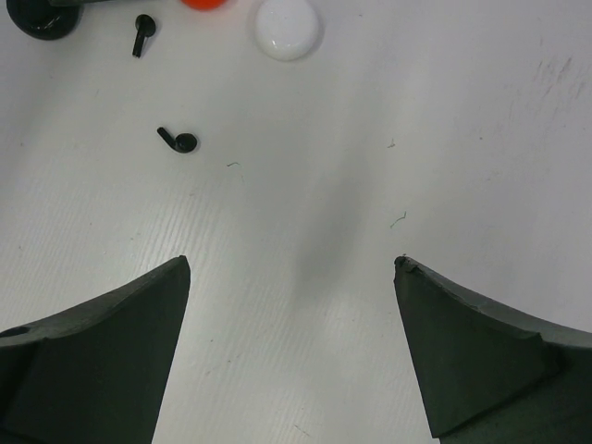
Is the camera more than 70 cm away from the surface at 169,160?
No.

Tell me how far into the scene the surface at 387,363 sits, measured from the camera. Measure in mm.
276 mm.

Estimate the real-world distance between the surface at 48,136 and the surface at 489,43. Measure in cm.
35.8 cm.

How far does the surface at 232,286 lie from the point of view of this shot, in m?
0.277 m.

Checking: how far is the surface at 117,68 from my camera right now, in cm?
28.3 cm.

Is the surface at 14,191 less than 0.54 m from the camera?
Yes.

